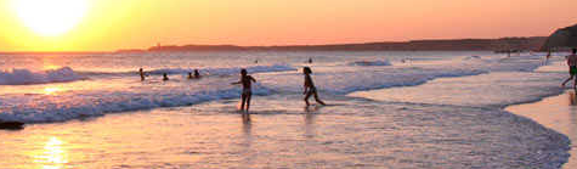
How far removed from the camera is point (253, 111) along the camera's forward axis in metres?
19.7

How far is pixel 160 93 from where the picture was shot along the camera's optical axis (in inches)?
1108

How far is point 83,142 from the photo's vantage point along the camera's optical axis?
12446mm

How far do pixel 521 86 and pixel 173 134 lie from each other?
21.2m

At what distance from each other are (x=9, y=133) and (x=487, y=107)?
1289cm

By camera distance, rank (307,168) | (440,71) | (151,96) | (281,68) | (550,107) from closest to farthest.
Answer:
1. (307,168)
2. (550,107)
3. (151,96)
4. (440,71)
5. (281,68)

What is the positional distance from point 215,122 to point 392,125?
4170 millimetres

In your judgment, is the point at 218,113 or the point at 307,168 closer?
the point at 307,168

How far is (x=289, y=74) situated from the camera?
5605cm

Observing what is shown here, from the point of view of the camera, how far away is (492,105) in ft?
68.8

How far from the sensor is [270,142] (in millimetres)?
12369

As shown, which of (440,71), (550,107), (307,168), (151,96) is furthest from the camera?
(440,71)

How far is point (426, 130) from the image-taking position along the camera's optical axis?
1420cm

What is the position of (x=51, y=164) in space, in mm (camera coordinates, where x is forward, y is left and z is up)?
(9767, 3411, -1155)

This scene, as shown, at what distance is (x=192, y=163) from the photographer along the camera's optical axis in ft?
32.5

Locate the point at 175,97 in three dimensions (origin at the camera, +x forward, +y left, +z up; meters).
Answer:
(24.17, 3.97, -0.47)

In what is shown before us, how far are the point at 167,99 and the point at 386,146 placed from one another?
13.1 m

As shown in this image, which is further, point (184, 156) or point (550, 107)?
point (550, 107)

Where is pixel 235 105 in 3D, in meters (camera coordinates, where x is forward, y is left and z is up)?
(22.39, 1.73, -0.67)

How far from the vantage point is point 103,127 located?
15371mm

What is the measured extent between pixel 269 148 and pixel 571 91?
1849 centimetres

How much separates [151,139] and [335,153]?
3.89m
